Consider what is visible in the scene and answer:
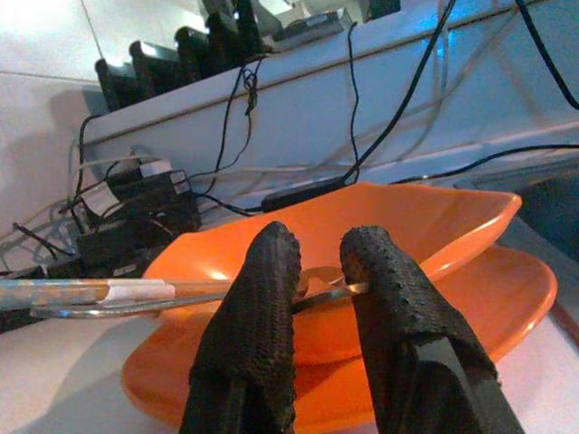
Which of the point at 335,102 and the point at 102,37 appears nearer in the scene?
the point at 335,102

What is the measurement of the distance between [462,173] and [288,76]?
0.29 meters

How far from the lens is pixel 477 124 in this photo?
0.50 metres

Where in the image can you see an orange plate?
(507,289)

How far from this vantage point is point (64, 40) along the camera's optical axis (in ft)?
2.31

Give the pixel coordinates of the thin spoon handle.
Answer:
[326,291]

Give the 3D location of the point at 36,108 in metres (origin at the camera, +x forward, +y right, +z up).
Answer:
(0.628, -0.447, 0.194)

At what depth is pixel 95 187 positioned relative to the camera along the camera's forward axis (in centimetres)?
54.0

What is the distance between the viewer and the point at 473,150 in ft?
1.67

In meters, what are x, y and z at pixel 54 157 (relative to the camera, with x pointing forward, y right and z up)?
(0.642, -0.424, 0.110)

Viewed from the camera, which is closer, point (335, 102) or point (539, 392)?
point (539, 392)

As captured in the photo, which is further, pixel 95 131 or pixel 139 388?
pixel 95 131

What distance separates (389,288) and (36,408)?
0.844ft

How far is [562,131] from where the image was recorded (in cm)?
47.2

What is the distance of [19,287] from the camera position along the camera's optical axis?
93mm

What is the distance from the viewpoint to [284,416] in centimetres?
6.1

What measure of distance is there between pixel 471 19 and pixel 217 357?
0.54 meters

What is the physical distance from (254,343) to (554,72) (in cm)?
47.9

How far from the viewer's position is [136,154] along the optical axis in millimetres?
680
